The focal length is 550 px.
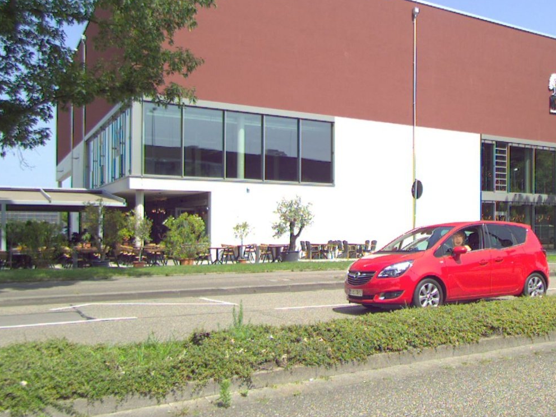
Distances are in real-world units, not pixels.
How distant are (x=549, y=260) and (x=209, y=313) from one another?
21.4ft

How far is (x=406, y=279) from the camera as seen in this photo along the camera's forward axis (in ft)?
30.9

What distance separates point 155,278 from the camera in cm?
1486

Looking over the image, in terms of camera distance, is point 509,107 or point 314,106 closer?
point 314,106

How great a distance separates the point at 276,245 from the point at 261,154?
4363 mm

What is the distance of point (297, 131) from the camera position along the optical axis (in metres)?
28.2

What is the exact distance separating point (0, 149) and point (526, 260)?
13.8m

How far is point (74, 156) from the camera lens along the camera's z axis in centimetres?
4074

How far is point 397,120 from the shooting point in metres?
31.1

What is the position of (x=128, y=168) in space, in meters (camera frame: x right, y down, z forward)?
(-6.47, -1.65, 24.47)

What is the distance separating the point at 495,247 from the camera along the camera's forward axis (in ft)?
32.0

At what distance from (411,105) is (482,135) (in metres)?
5.77

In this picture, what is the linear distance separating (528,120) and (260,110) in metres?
19.7

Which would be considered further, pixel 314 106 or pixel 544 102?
pixel 544 102

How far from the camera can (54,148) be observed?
54.5 meters

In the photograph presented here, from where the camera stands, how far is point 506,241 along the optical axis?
10242mm

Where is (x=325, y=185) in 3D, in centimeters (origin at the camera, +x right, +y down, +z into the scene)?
(255, -115, 2893)

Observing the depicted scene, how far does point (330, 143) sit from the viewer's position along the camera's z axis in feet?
95.5

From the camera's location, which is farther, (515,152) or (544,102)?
(515,152)

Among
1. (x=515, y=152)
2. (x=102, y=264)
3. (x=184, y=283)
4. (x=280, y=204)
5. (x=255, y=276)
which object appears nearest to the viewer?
(x=184, y=283)

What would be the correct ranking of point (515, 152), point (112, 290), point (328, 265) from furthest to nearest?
point (515, 152), point (328, 265), point (112, 290)

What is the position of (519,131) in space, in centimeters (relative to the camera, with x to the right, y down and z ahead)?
(1603, -489, 3570)

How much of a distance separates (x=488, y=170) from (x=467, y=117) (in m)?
3.69
